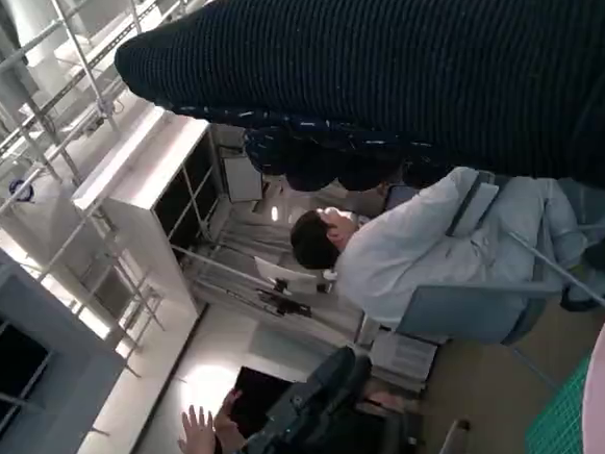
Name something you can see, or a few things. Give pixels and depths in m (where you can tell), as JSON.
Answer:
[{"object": "glove", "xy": [417, 75], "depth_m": 0.067}, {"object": "seated person", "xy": [417, 254]}]

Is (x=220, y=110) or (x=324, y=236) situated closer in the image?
(x=220, y=110)

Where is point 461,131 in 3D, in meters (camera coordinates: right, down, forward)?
(0.026, -0.015, 0.067)

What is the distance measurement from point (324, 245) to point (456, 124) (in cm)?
120.2

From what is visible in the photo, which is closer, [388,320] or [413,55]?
[413,55]

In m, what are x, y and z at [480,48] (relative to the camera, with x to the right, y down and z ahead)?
(0.027, -0.027, 0.062)

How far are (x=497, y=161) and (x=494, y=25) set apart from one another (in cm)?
2.1

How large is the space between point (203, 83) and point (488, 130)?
0.053 meters

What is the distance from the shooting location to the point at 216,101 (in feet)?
0.273

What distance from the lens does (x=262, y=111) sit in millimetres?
81

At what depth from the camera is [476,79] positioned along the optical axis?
6.3 centimetres

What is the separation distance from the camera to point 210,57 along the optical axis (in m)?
0.080

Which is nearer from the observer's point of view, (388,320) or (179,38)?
(179,38)

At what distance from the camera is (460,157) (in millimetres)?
71

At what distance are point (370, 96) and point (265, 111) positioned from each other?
0.021 m

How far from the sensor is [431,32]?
0.212ft

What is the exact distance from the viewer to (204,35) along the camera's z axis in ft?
0.262

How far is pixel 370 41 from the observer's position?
0.224 ft
